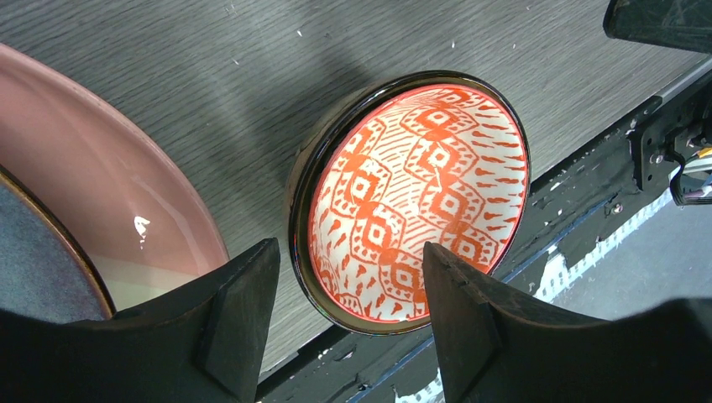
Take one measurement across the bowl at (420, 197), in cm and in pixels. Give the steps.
True span: about 12.3 cm
Edge pixels: (298, 282), (512, 108)
Apparent span = sqrt((512 - 298)^2 + (282 - 108)^2) = 276 px
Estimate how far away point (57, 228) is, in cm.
9.8
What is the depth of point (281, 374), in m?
0.25
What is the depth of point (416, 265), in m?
0.21
